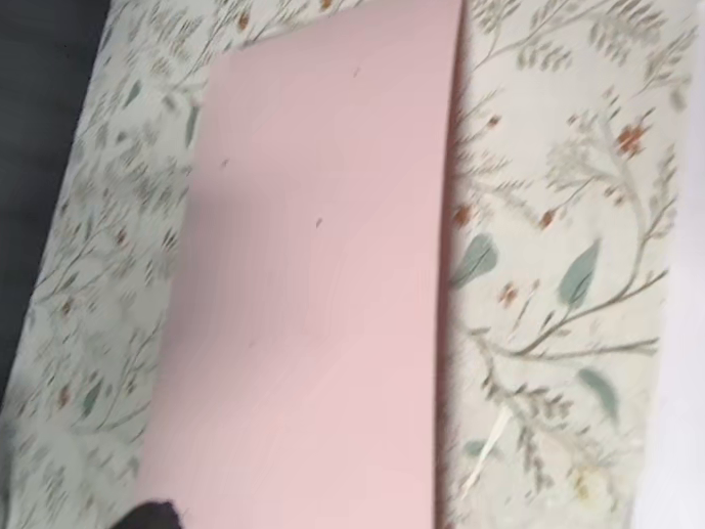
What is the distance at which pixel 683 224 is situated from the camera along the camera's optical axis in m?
0.25

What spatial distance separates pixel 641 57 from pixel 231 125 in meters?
0.30

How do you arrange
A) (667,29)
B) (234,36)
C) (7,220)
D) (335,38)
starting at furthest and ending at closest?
1. (7,220)
2. (234,36)
3. (335,38)
4. (667,29)

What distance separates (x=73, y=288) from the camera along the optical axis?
0.69m

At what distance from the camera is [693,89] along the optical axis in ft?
0.82

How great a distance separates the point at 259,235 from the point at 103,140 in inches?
13.00

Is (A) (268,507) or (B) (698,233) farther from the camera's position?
(A) (268,507)

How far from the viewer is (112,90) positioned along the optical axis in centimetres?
72.5

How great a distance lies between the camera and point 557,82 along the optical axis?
309 mm

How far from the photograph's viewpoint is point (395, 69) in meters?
0.38

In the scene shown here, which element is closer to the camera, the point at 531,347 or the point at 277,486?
the point at 531,347

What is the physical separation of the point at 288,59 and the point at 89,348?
298 mm

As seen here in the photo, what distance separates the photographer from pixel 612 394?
266mm

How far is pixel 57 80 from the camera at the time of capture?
2.642 ft

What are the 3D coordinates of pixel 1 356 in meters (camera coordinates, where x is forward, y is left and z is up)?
(0.792, 0.327, -0.074)

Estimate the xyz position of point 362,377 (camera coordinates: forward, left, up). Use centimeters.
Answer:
(35.7, -0.8, -4.9)

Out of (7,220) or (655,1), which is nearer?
(655,1)

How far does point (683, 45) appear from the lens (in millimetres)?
260

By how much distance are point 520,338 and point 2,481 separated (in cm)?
55.2

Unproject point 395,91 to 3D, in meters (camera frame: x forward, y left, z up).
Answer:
(0.379, -0.024, 0.090)

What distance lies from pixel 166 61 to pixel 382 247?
0.37 m

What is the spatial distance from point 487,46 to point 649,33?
0.10 metres

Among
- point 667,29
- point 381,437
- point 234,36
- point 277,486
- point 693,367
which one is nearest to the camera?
point 693,367
